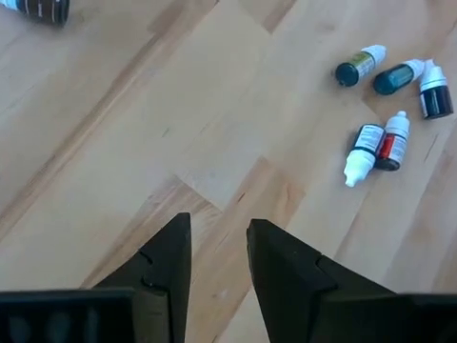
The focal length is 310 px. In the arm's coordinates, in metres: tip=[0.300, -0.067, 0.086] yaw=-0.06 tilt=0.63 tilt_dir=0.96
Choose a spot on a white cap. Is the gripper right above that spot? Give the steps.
White cap: pixel (360, 160)
Spot straight below the gripper: (163, 229)
Offset right in the picture: about 0.135 m
Offset up in the picture: about 0.048 m
Picture right, in the arm's axes = (cos(yaw), sin(yaw)) = (cos(-0.06), sin(-0.06)) = (0.998, -0.060)
Picture up, in the arm's axes = (-sin(yaw), cos(yaw)) = (0.060, 0.998)
Move = offset right * picture right + offset up * picture up = 0.135 * (0.998, -0.060) + 0.048 * (0.060, 0.998) = (0.138, 0.040) m
Goal = tip + move = (0.300, -0.067) + (0.138, 0.040) = (0.438, -0.027) m
Length of the move = sqrt(0.138^2 + 0.040^2) = 0.144 m
Lined up (within 0.02 m)? 0.144 >= 0.02, so no
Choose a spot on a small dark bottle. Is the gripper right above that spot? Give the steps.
Small dark bottle: pixel (436, 103)
Spot straight below the gripper: (163, 229)
Offset right in the picture: about 0.217 m
Offset up in the picture: about 0.101 m
Picture right, in the arm's axes = (cos(yaw), sin(yaw)) = (cos(-0.06), sin(-0.06)) = (0.998, -0.060)
Picture up, in the arm's axes = (-sin(yaw), cos(yaw)) = (0.060, 0.998)
Move = offset right * picture right + offset up * picture up = 0.217 * (0.998, -0.060) + 0.101 * (0.060, 0.998) = (0.223, 0.088) m
Goal = tip + move = (0.300, -0.067) + (0.223, 0.088) = (0.523, 0.021) m
Length of the move = sqrt(0.223^2 + 0.088^2) = 0.240 m
Lined up (within 0.02 m)? 0.240 >= 0.02, so no
